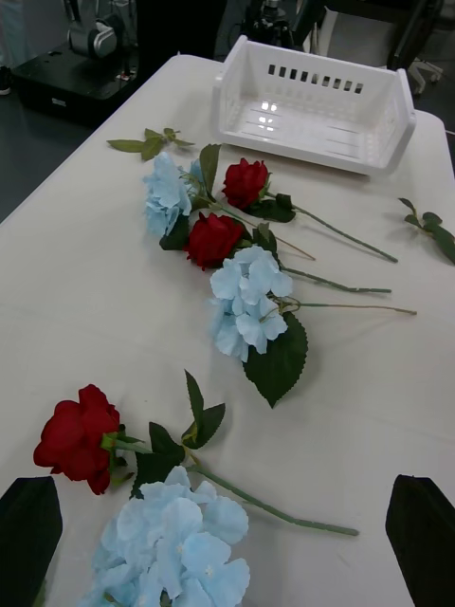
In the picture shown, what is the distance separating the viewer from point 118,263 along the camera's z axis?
532 mm

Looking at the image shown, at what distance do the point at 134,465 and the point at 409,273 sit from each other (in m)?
0.48

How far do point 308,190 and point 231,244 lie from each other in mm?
263

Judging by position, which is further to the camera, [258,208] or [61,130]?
[61,130]

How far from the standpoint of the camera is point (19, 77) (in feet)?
6.55

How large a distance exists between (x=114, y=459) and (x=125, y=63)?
2.50 m

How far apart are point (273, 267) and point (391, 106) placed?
625 mm

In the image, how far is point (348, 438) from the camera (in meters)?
0.41

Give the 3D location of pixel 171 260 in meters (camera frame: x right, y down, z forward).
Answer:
(-0.080, -0.064, 0.546)

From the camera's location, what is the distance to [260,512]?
0.36 meters

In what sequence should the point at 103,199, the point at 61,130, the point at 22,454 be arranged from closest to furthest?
the point at 22,454, the point at 103,199, the point at 61,130

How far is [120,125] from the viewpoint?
752 millimetres

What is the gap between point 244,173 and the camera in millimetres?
587

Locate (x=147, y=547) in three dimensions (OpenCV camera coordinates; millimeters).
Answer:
(-58, 182, 275)

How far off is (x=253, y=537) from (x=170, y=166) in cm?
45.1

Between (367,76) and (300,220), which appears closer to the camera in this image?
(300,220)

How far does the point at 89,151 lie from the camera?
2.259 ft

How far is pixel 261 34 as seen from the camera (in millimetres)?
1060

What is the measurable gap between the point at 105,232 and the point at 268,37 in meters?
0.91

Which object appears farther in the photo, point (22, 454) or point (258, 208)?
point (258, 208)

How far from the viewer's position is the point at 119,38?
2.21m

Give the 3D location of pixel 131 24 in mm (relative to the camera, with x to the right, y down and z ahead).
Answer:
(-656, -1951, 2562)

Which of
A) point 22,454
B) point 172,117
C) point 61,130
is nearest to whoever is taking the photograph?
point 22,454
